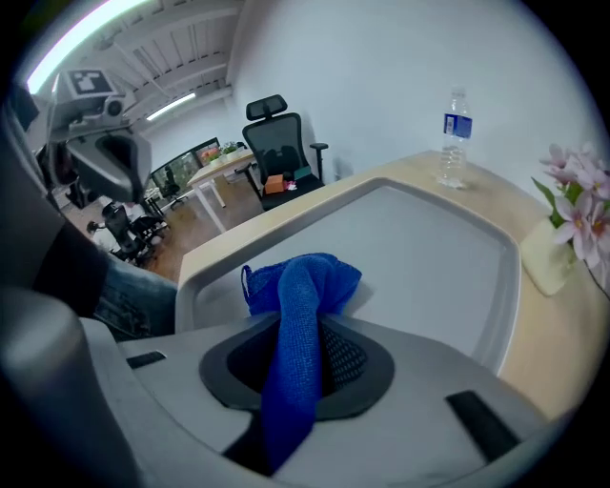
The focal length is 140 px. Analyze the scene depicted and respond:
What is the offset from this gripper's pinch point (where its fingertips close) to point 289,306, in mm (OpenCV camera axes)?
(-2, -10, -13)

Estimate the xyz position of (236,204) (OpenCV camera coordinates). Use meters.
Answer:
(-1.103, -0.654, 2.257)

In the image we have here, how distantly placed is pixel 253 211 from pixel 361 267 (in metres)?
2.020

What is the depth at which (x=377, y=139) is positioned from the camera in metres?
0.701

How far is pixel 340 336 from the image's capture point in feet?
0.216

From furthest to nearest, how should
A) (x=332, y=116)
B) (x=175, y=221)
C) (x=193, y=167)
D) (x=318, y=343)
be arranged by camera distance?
1. (x=193, y=167)
2. (x=175, y=221)
3. (x=332, y=116)
4. (x=318, y=343)

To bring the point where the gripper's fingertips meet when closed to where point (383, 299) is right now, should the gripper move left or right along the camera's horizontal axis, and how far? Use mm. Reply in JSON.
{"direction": "right", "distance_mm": 79}

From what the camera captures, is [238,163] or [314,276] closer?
[314,276]

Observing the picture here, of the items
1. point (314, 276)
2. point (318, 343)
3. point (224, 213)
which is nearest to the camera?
point (318, 343)

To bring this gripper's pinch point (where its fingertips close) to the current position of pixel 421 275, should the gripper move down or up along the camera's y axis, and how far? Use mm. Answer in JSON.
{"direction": "up", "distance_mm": 21}

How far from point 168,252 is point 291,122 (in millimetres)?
2467

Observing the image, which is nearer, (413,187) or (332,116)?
(413,187)

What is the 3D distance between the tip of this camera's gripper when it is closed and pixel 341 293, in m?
0.043

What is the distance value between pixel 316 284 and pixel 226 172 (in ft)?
4.713

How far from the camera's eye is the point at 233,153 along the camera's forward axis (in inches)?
45.93

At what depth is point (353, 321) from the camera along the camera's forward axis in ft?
0.264

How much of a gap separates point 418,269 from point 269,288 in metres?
0.147

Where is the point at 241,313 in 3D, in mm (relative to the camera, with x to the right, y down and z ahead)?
(-62, 71, 131)

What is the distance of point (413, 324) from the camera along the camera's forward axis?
89 millimetres

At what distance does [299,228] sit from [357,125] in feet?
3.313

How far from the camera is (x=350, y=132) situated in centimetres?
84.0

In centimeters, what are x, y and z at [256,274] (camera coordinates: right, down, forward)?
(-4.1, 2.8, 12.5)

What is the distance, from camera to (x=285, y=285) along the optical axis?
0.106 meters

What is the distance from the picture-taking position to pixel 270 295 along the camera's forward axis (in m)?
0.118

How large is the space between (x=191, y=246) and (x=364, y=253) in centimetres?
224.8

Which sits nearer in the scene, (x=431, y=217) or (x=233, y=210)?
(x=431, y=217)

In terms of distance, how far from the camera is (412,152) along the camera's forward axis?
565 mm
